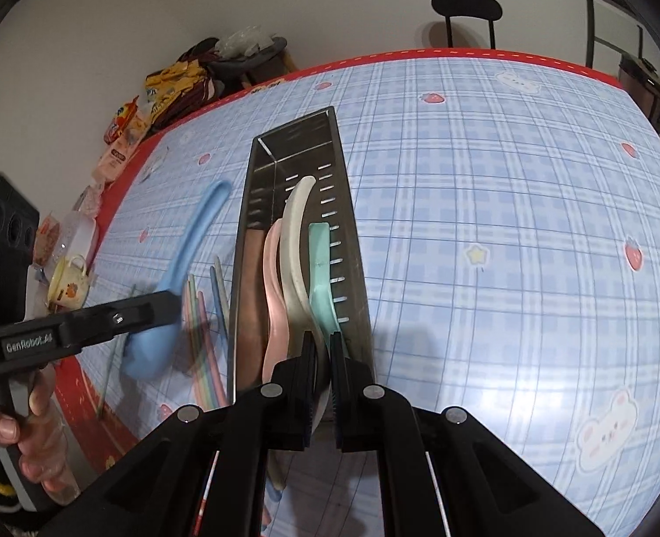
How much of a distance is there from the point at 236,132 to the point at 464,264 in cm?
38.7

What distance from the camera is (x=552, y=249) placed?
150 mm

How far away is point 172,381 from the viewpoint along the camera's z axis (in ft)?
0.730

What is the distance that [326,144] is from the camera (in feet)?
0.919

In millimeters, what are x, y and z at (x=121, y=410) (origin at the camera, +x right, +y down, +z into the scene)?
(-269, 186, 234)

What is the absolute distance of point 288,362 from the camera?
96 millimetres

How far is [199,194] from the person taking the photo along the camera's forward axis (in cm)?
33.7

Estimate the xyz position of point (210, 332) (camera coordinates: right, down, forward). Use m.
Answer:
(-0.112, 0.060, 0.230)

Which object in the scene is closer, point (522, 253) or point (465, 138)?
point (522, 253)

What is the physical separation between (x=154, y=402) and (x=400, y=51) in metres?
0.610

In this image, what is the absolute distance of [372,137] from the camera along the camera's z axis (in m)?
0.261

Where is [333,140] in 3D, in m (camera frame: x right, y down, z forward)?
(0.004, -0.111, 0.216)

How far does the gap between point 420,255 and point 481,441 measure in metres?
0.148

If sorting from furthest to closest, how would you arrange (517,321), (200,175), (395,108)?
(200,175) → (395,108) → (517,321)

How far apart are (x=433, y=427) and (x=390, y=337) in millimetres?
106

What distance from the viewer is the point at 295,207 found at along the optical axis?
142 mm

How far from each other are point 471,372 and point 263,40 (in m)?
1.129

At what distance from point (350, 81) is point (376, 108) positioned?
104 millimetres

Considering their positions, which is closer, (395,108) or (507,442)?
(507,442)

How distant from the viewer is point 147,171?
491mm

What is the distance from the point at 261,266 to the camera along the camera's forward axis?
21.3cm

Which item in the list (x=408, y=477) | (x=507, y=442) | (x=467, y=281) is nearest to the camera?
(x=408, y=477)

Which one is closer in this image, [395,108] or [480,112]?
[480,112]
